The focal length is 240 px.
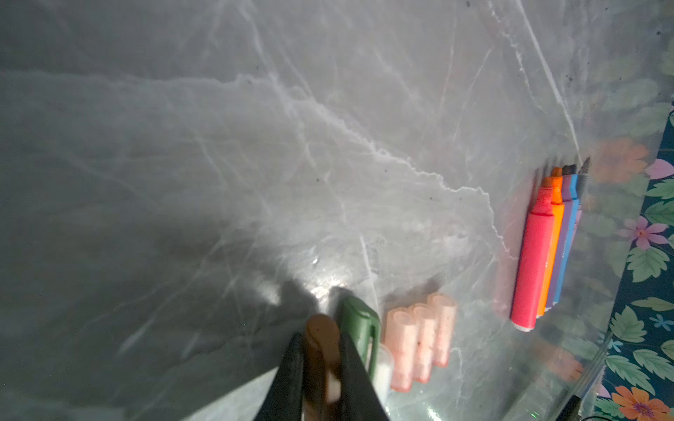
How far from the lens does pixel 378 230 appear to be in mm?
108

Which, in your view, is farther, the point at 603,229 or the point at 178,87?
the point at 603,229

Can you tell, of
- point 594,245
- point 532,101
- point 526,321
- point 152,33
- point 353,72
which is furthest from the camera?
point 594,245

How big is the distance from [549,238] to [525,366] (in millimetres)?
177

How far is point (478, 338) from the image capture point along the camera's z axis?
0.614 feet

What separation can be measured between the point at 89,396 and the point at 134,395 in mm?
11

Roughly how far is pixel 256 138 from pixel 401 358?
0.381ft

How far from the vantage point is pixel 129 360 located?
6.9cm

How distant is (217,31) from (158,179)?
1.60 inches

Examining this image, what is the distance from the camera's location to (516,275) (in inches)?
7.89

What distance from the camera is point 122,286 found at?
64 millimetres

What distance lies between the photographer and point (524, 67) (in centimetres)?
14.2

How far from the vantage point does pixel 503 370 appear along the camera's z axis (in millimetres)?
232

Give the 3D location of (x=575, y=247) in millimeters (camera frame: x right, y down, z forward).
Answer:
(288, 36, 269)

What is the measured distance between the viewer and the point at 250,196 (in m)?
0.077

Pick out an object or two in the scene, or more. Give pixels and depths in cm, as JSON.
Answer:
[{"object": "brown pen cap", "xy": [321, 332], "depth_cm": 8.6}, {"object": "green cap", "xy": [359, 325], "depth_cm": 9.6}]

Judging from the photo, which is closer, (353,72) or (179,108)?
(179,108)

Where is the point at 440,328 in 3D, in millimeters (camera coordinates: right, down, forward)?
(64, 59, 129)
